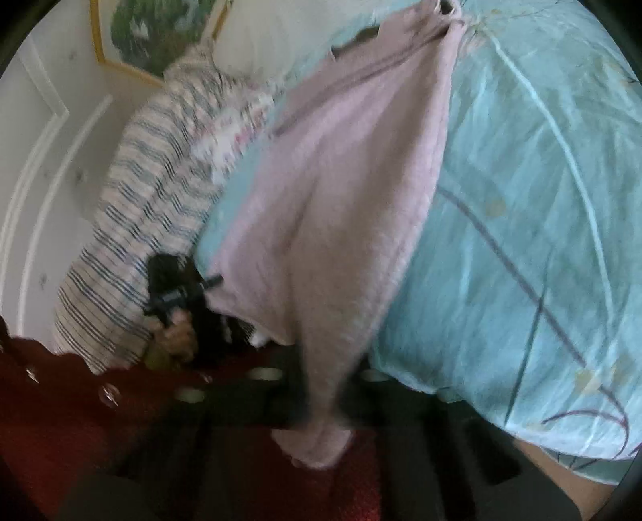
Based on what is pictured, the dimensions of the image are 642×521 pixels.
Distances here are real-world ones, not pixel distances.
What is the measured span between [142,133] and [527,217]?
1.00 meters

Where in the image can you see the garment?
(341,200)

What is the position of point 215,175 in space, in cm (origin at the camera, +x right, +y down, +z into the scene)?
(-35.9, -31.5, 78.3)

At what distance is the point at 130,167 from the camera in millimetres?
603

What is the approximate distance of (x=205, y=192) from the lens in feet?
2.53

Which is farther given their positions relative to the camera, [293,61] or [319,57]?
[293,61]

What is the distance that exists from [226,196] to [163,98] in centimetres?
51.9

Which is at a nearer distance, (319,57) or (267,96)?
(319,57)

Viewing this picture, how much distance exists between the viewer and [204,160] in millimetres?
769

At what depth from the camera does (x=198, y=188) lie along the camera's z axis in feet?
2.51

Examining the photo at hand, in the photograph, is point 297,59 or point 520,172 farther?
point 297,59

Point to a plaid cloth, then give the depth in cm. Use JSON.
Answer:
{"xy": [140, 200], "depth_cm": 62.0}

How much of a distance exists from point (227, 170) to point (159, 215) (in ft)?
0.91

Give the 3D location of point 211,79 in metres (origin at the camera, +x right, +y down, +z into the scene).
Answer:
(-0.441, -0.769, 0.743)

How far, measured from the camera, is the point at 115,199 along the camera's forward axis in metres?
0.58

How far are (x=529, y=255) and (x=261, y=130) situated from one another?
33.92 inches

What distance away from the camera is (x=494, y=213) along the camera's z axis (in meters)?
0.09

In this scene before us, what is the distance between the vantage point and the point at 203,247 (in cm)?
67.5

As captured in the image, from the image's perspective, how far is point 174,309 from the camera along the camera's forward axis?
426mm
